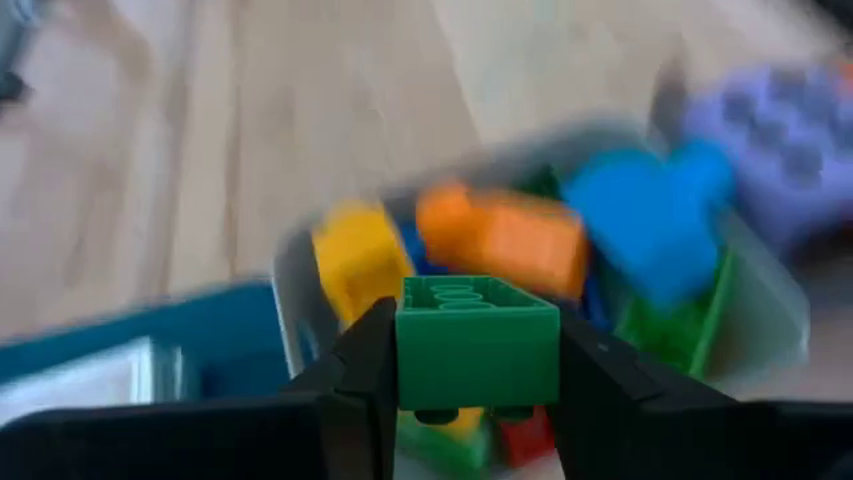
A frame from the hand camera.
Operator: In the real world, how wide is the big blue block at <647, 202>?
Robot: About 2.5 inches
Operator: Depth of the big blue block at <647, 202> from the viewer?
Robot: About 6.6 inches
